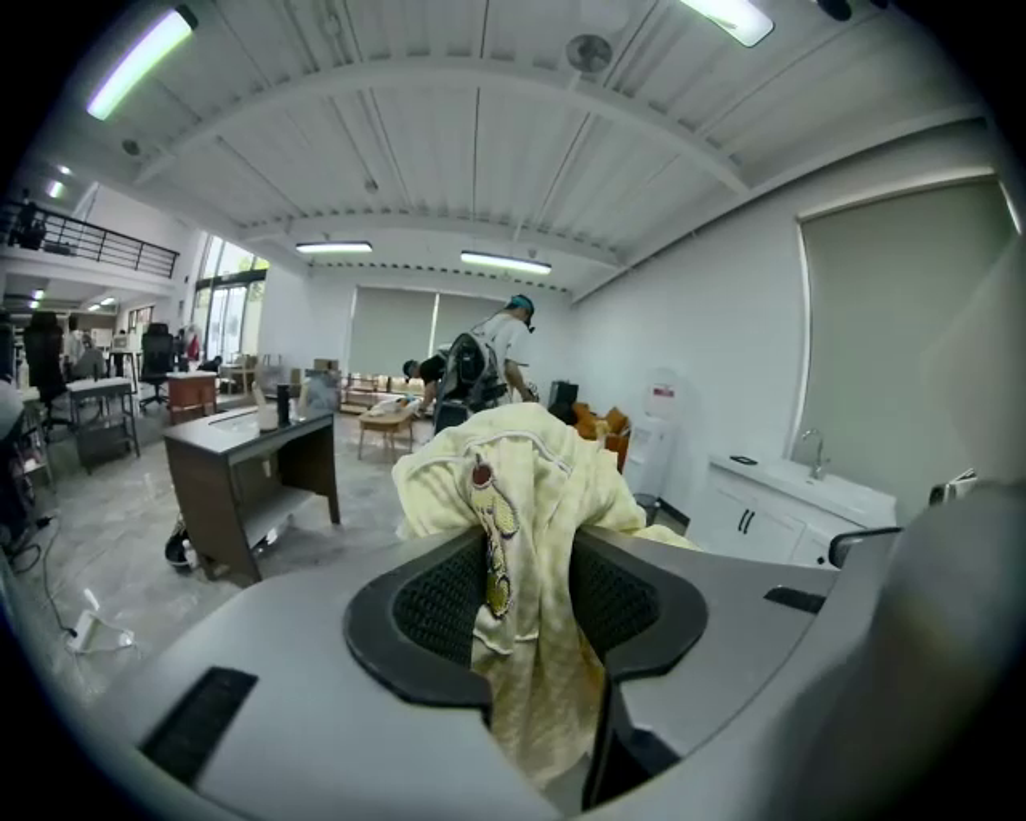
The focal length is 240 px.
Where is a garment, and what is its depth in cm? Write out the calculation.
Pixel: (504, 332)
Endpoints: (493, 352), (528, 332)
Size in pixels = sqrt((528 - 493)**2 + (352 - 332)**2) = 40 px
True size ~ 23.9 cm
Distance from the camera = focal length * true size / size in pixels = 240 * 23.9 / 40 = 143.4 cm
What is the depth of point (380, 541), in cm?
123.0
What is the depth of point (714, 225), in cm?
150.8
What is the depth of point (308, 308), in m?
3.33
